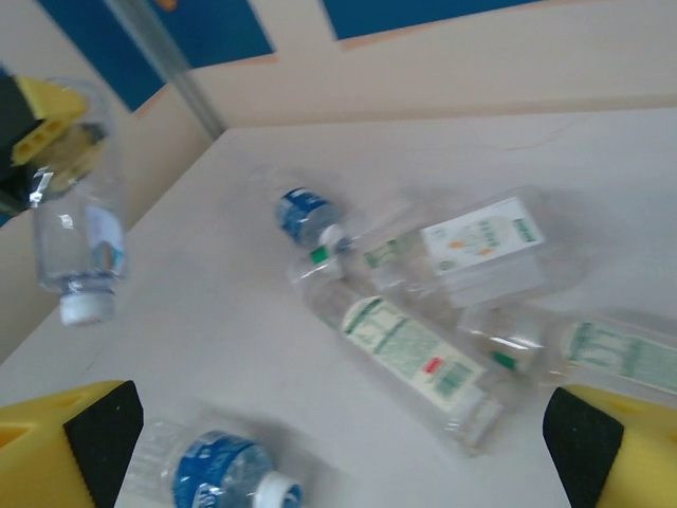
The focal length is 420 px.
Q1. Of the green-labelled bottle located at 407,355 and the white-labelled bottle located at 481,238, which sits deeper in the scene? Return JSON.
A1. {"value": "white-labelled bottle"}

Q2. Which is further off, pixel 86,38 or the small blue-capped bottle located at 305,212? Return JSON.
A2. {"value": "pixel 86,38"}

Q3. I want the depth gap: how far behind pixel 96,428 is pixel 61,104 in meters? Roughly is fine. Return JSON.
A3. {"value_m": 0.20}

Q4. Tell which is farther away: pixel 656,461 or pixel 490,394. Return JSON.
A4. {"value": "pixel 490,394"}

Q5. How far would I have to move to get from the white-labelled bottle located at 481,238 to the small blue-capped bottle located at 305,212 in a straight line in meters? Roughly is fine. Return JSON.
A5. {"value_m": 0.20}

Q6. What distance separates pixel 90,393 from the camera in meters? Roughly is fine. Return JSON.
A6. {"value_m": 0.08}

Q7. What depth would a depth sensor at the camera report for pixel 148,253 in meters? Roughly is fine. Return JSON.
A7. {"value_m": 0.67}

